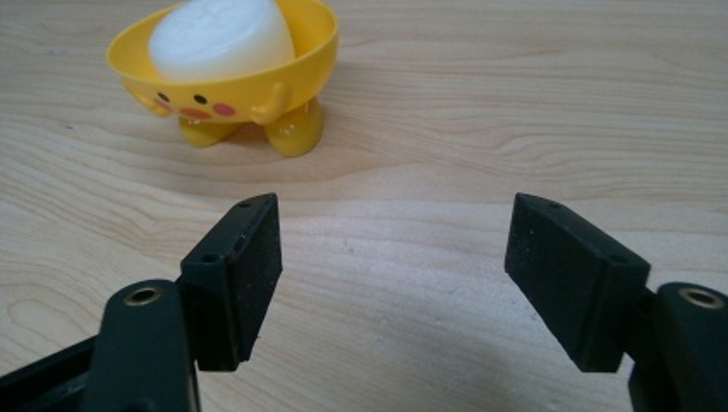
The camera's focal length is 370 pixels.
From where the picture was taken, the point at x=512, y=42 is about 22.1 cm away.
The distance between the lens and the yellow chick-shaped bowl located at x=225, y=84 is 15.4 cm.
Between the point at x=294, y=170 and the point at x=490, y=249, the one lying at greater depth is the point at x=294, y=170.
Along the camera's viewing axis, the point at x=167, y=124 is 23.9 cm out.
In the depth comparison of the point at x=553, y=110 and the point at x=361, y=373, the closer one is the point at x=361, y=373.
The point at x=483, y=67 lies at roughly 21.2 cm from the camera.
